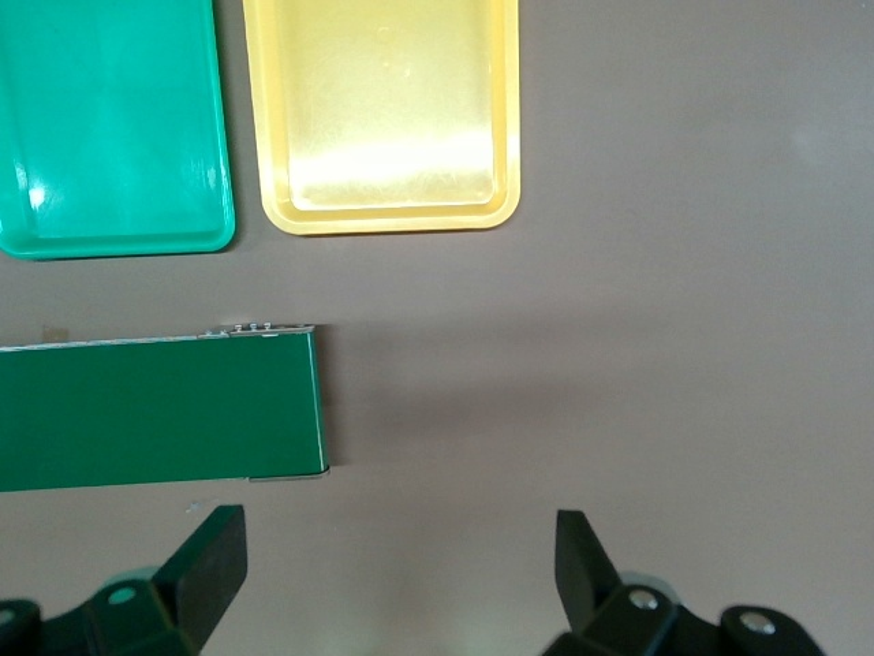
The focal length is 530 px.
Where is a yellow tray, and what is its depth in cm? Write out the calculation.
Location: (389, 118)
Edges: (254, 118), (519, 114)
Size in the image = √((519 - 254)² + (118 - 114)²) = 265 px
Physical size ≈ 26.6 cm
Distance from the camera = focal length × physical size / size in the image = 530 × 26.6 / 265 = 53.2 cm
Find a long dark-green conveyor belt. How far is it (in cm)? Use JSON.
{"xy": [159, 410], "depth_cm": 53.3}
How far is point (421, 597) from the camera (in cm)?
65.3
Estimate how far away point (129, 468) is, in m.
0.541
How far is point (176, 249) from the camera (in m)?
0.552
